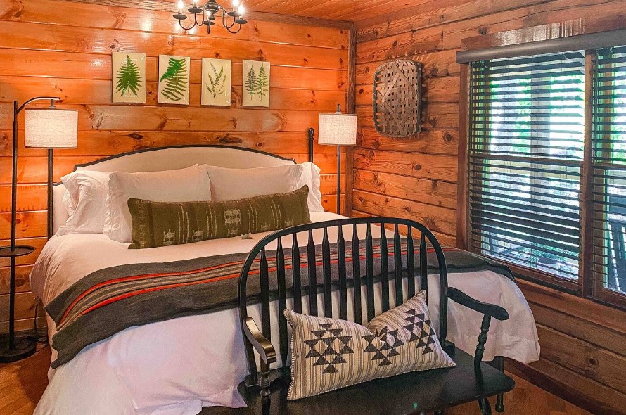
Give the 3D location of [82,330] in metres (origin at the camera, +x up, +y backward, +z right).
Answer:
(-0.43, -2.10, -0.80)

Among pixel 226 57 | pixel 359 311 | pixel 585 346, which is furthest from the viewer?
pixel 226 57

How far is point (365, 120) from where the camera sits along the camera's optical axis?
15.8 feet

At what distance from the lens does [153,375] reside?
2084 millimetres

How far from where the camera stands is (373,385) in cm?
215

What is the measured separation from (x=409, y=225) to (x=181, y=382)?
106 centimetres

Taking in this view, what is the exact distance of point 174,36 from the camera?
4176mm

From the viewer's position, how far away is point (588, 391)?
306 centimetres

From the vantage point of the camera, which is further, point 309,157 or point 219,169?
point 309,157

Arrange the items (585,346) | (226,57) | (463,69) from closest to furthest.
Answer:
(585,346) < (463,69) < (226,57)

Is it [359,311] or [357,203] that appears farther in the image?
[357,203]

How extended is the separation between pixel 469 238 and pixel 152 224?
74.7 inches

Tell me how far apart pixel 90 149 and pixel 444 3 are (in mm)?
2485

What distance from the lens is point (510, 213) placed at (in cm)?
343

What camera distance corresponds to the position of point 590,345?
305 cm

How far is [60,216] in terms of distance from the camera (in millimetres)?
3771

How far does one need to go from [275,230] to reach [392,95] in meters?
1.43

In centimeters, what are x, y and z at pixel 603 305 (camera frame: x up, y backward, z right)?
(-48, -295, 141)

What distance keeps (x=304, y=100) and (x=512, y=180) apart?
190 cm

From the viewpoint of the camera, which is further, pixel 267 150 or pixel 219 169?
pixel 267 150

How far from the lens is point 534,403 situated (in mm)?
3053

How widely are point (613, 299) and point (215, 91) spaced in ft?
9.45

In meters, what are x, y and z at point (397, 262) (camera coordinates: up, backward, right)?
(-0.22, -2.46, 0.34)
